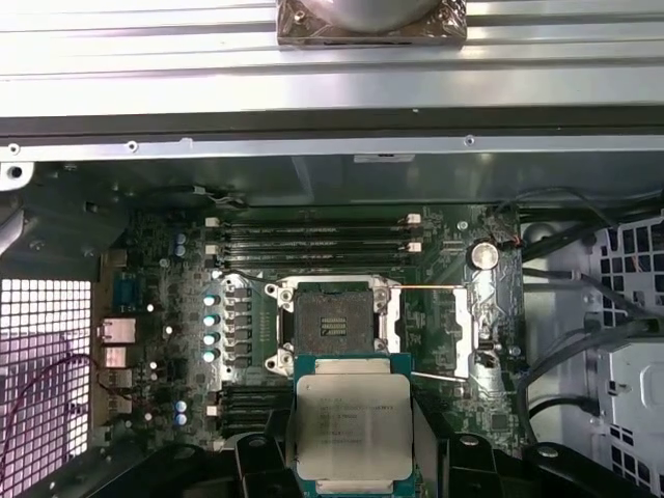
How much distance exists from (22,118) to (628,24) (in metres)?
0.423

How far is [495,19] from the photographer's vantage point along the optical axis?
1.096 ft

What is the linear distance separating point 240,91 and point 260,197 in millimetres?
99

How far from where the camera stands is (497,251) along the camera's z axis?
0.306 metres

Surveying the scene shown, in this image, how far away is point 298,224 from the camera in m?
0.314

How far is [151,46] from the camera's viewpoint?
34.1cm

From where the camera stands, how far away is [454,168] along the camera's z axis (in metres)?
0.228

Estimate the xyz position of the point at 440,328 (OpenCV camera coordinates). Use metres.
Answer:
(0.083, 0.056, 0.308)

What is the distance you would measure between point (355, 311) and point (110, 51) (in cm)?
29.5

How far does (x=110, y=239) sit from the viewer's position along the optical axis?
26.2 cm

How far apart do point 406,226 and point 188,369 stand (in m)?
0.195

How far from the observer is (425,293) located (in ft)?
1.016

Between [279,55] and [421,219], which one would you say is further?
[279,55]

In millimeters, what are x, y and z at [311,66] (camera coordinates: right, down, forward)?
(-15, -155, 340)

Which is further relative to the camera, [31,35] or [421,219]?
[31,35]

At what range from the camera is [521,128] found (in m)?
0.166

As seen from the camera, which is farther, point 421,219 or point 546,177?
point 421,219

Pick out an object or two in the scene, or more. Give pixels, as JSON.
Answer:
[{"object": "cpu cover", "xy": [464, 331]}]
